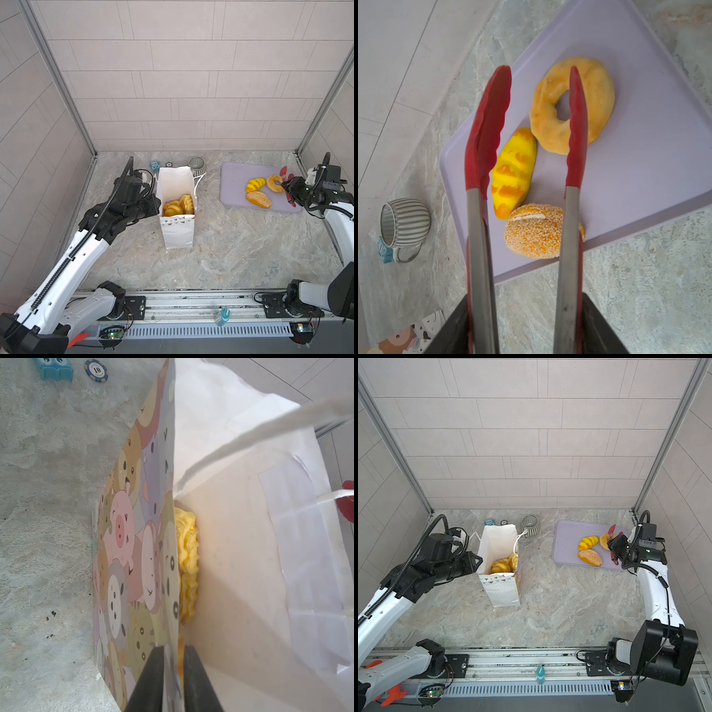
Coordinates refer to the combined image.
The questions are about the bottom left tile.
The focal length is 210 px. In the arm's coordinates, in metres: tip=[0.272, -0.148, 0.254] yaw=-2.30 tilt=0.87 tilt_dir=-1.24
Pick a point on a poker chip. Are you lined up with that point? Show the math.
Poker chip: pixel (96, 371)
Going straight down, the gripper lands at: (137, 637)
Gap right in the picture ≈ -0.026 m
Gap up in the picture ≈ 0.373 m
Picture right, in the arm's axes = (cos(yaw), sin(yaw)) = (cos(-2.30), sin(-2.30)) = (-0.666, -0.746)
Picture up, in the arm's axes = (-sin(yaw), cos(yaw)) = (0.746, -0.666)
Move = gap right · picture right + gap up · picture up = -0.026 · (-0.666, -0.746) + 0.373 · (0.746, -0.666) = (0.296, -0.229) m
Target = tip + move = (0.272, -0.148) + (0.296, -0.229) = (0.568, -0.377) m
Distance to move = √(0.296² + (-0.229)²) = 0.374 m
Lined up (within 0.02 m)? 0.374 ≥ 0.02, so no
